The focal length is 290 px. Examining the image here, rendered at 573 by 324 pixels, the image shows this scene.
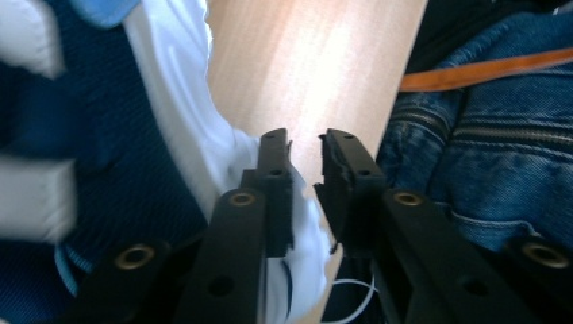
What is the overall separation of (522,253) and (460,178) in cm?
14.0

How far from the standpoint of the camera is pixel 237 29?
167 mm

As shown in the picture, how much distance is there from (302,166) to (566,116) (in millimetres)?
146

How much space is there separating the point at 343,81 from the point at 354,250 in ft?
0.400

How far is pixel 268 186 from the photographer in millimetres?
84

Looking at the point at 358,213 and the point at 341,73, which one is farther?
the point at 341,73

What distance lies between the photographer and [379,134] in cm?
18.9

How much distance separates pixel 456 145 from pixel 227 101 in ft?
0.504

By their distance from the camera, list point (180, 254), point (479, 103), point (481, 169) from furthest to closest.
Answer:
point (479, 103) > point (481, 169) > point (180, 254)

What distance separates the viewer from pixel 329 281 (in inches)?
7.22

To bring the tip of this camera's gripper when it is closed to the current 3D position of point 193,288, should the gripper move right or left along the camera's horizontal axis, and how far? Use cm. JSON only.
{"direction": "left", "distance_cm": 2.7}

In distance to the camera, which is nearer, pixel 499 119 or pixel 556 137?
pixel 556 137

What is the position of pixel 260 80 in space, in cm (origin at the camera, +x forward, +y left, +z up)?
(17.0, 1.5, 4.7)

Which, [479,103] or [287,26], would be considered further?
[479,103]

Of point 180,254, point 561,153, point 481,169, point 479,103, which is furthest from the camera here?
point 479,103

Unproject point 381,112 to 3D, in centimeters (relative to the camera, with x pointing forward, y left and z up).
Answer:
(18.9, -6.2, 3.2)

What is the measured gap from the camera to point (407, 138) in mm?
232

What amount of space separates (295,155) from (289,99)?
3.4cm

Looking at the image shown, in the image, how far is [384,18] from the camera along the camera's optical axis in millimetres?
188

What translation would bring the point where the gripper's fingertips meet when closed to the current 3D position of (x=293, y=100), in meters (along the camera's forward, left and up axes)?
(0.063, 0.005, 0.043)

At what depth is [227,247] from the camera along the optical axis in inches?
2.39

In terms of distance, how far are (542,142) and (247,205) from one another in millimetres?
173

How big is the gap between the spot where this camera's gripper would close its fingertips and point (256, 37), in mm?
101

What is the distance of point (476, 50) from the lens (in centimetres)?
23.8

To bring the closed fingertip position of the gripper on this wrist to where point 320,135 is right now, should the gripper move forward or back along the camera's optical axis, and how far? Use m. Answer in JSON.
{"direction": "forward", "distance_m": 0.064}

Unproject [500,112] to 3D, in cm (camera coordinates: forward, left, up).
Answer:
(18.3, -13.6, 3.1)

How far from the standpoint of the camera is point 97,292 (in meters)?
0.052
